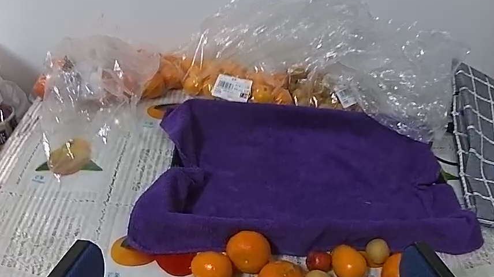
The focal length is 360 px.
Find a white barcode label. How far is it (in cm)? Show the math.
Pixel: (231, 89)
Edge pixels: (214, 84), (250, 92)
Size in pixels = √((250 - 214)² + (92 - 84)²) = 37 px
True size ≈ 5.7 cm
Distance = focal length × true size / size in pixels = 360 × 5.7 / 37 = 55.5 cm
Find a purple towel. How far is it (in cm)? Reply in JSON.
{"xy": [304, 178], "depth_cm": 42.3}
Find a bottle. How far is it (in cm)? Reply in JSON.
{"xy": [0, 120], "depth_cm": 45.1}
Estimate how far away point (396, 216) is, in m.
0.38
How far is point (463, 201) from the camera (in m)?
0.42
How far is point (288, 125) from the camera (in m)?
0.49
